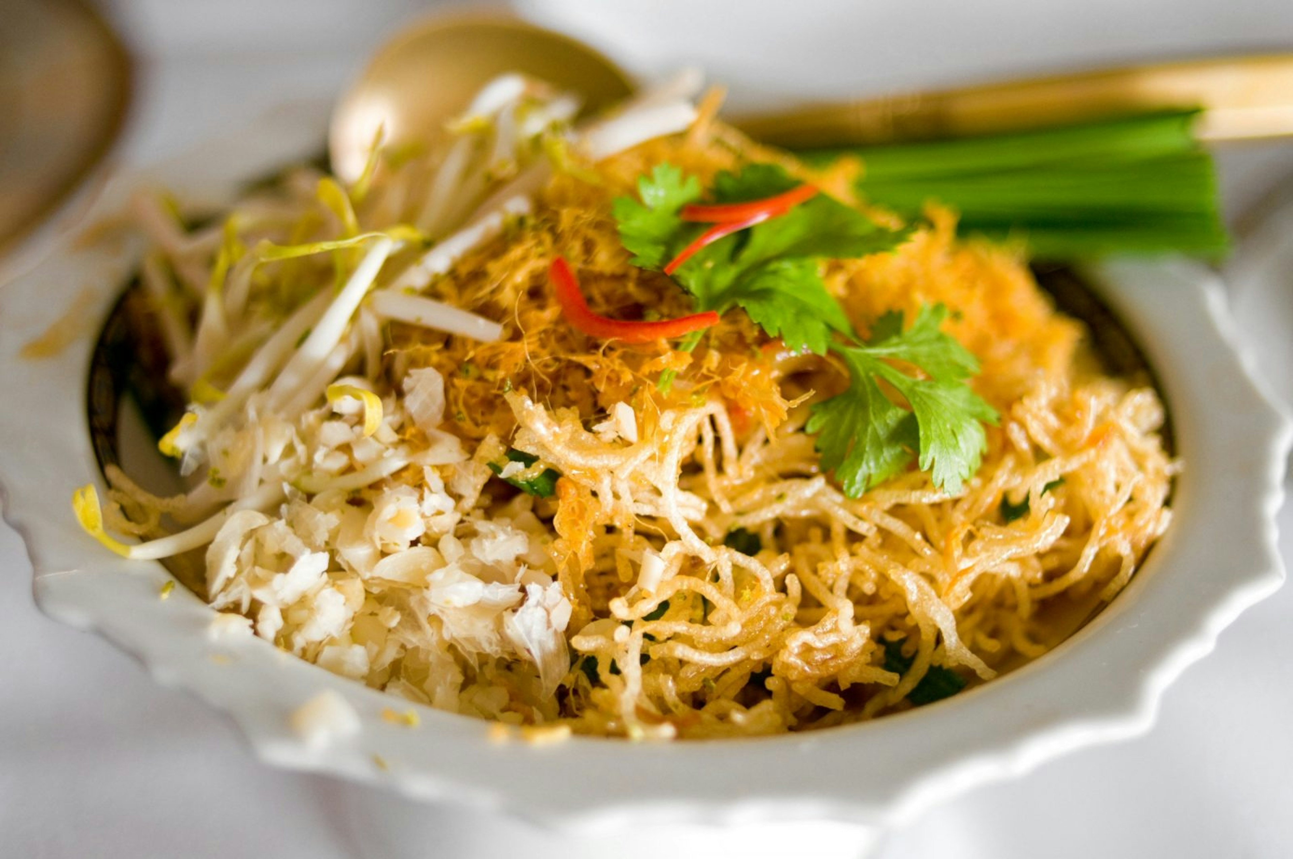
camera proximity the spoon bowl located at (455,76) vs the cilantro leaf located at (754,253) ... The cilantro leaf
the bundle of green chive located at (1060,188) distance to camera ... 21.0 centimeters
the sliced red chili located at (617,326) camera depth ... 14.8 centimeters
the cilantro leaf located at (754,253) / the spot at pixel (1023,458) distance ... 4.4 centimeters
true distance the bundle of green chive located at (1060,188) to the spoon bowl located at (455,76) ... 11.7 centimeters
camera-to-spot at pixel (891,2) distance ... 31.9 centimeters
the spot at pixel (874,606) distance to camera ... 15.1 centimeters
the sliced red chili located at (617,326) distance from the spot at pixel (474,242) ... 3.0 centimeters
